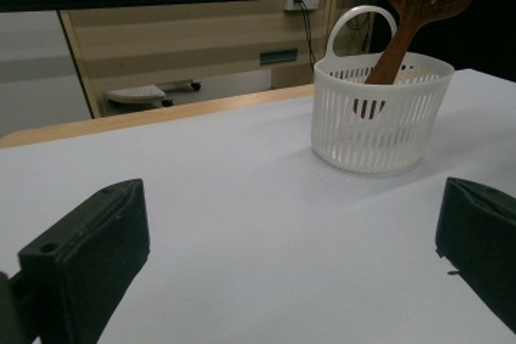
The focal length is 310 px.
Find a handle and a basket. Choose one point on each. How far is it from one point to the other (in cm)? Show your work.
Handle: at (347, 16), depth ≈ 31.1 cm
Basket: at (373, 118), depth ≈ 27.5 cm
Difference in the image plane ≈ 10.9 cm
Depth difference = 31.1 − 27.5 = 3.6 cm
Total distance = √(difference in the image plane² + depth difference²) = √(10.9² + 3.6²) = 11.5 cm
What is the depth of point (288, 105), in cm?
45.8
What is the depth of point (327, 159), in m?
0.321
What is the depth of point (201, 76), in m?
1.462
